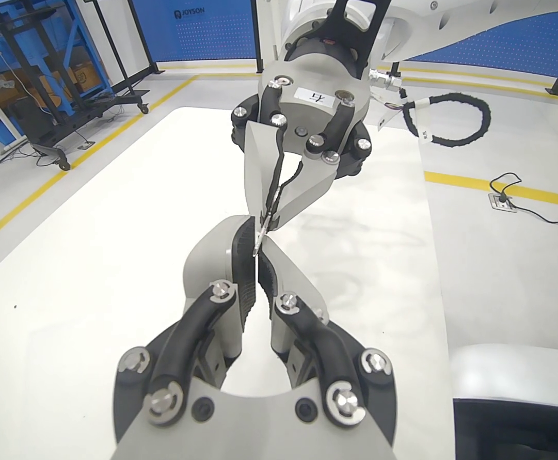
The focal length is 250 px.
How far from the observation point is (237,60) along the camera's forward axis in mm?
2954

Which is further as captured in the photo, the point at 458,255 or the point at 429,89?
the point at 429,89

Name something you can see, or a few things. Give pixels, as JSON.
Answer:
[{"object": "thin silver key", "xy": [262, 232]}]

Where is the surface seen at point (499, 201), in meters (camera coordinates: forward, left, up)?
(1.343, -1.172, 0.154)

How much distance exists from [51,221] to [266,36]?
3.14 meters

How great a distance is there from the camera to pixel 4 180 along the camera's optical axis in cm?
174.2

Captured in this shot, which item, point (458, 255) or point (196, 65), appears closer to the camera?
point (458, 255)

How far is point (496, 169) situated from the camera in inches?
60.16

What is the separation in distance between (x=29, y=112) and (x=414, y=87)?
3.30 metres

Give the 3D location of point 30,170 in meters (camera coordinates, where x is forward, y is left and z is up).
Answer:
(1.820, 2.076, 0.509)

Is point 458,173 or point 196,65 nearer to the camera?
point 458,173

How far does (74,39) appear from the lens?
2.14 metres

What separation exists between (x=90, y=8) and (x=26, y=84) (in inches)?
40.39

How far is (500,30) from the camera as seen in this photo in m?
2.14

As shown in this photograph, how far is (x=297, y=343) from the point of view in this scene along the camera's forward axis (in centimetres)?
8.8

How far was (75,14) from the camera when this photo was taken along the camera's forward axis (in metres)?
2.08

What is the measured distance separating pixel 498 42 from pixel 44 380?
3.55 m

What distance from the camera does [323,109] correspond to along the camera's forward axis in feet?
0.56
